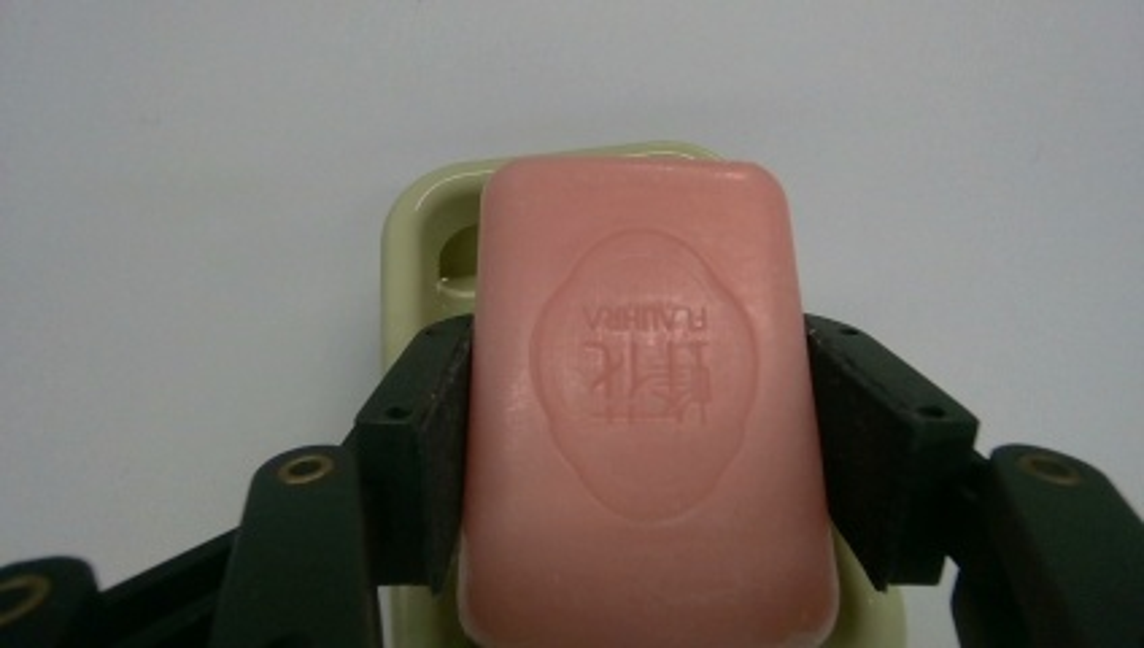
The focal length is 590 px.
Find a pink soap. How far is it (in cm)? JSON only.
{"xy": [648, 406], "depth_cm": 8.0}
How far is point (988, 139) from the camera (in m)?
0.185
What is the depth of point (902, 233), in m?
0.168
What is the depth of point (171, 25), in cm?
20.2
